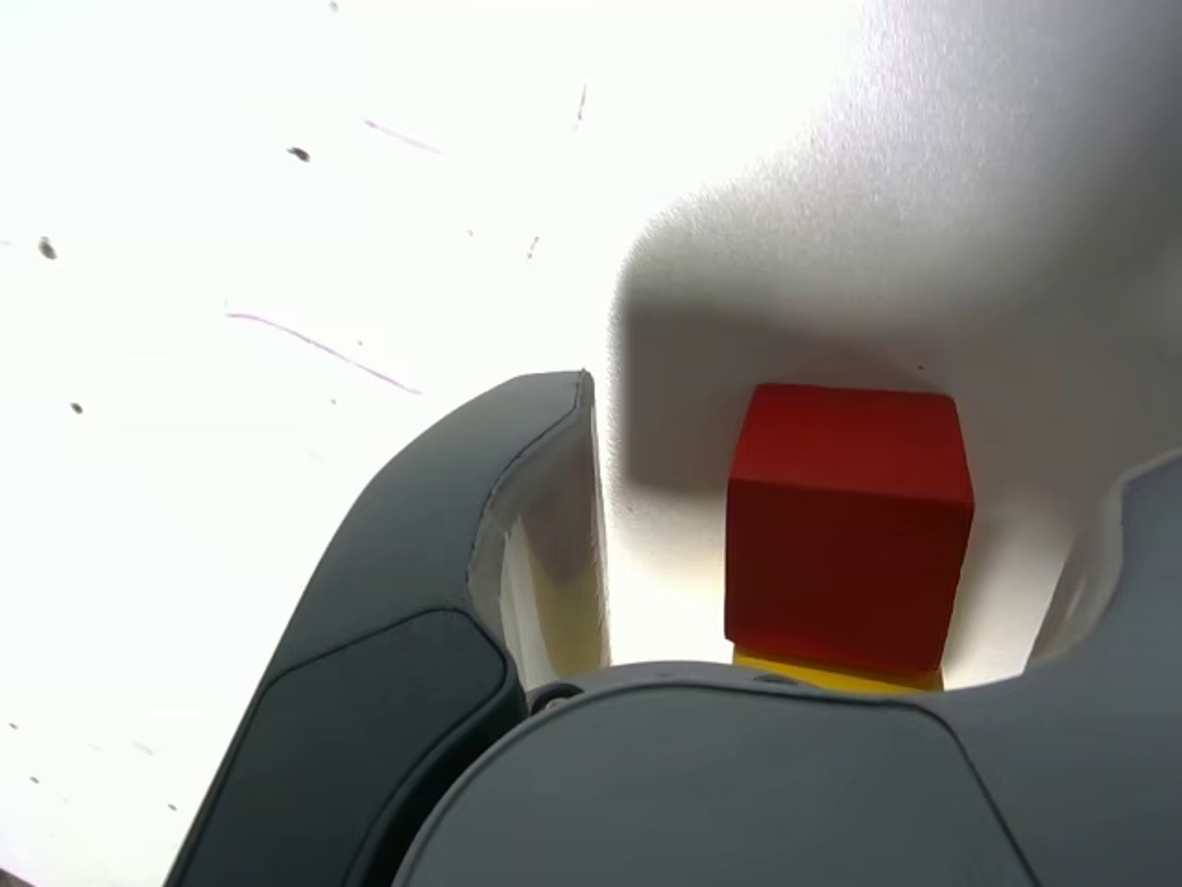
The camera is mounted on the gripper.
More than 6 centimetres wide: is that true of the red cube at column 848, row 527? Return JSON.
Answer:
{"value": false}
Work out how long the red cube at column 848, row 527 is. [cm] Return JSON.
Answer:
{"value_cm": 5.7}
